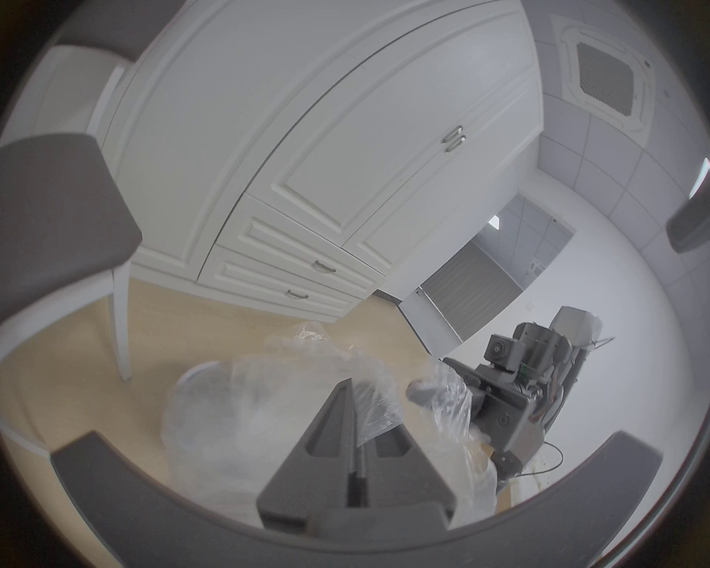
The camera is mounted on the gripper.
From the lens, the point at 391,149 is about fifty-one centimetres away.
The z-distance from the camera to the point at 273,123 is thirty-four centimetres.
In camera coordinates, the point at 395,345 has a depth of one hundred sixty-seven centimetres.
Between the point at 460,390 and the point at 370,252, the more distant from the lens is the point at 370,252.
